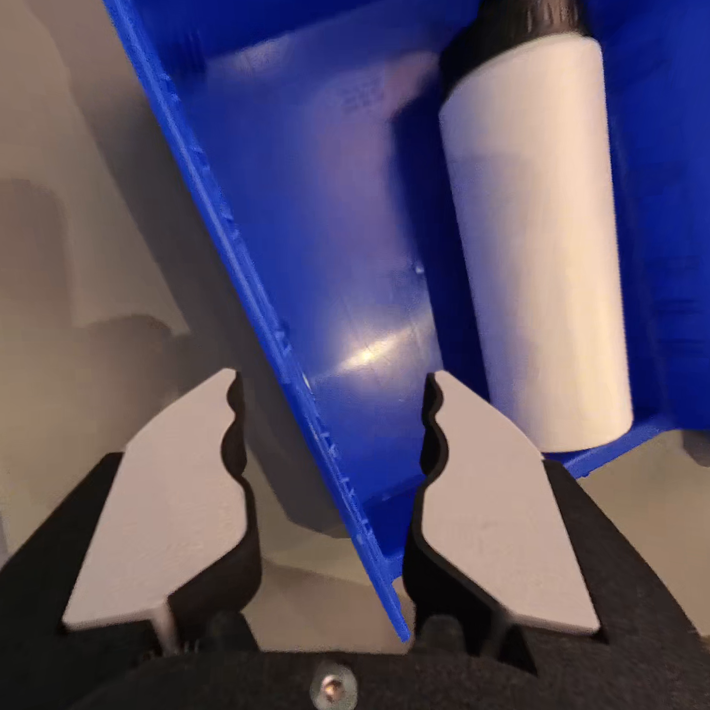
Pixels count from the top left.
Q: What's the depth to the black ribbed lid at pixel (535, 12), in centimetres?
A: about 18.6 centimetres
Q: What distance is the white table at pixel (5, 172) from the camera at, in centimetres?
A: about 19.8 centimetres
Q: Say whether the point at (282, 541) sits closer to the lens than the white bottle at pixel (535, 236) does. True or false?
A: false
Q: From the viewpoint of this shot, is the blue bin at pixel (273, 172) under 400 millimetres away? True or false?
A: true
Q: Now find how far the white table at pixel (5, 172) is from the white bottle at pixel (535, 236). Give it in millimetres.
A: about 248 millimetres
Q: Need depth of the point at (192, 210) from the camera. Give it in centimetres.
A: about 22.2 centimetres
